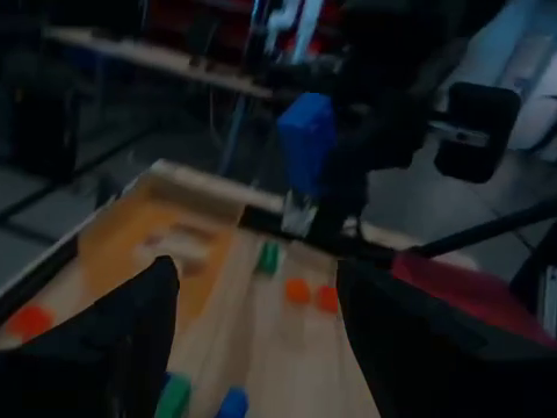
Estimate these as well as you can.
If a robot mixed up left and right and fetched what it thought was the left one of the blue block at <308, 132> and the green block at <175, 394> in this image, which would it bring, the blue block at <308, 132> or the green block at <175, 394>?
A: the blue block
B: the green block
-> A
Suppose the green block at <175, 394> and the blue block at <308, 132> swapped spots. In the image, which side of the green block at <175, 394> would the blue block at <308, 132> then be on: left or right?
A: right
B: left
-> B
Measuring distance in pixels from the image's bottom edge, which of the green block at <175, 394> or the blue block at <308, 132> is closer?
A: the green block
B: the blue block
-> A
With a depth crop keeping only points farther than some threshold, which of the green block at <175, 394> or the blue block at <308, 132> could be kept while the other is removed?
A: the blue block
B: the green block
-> B
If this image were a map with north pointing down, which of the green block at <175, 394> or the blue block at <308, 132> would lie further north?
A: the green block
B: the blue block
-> A
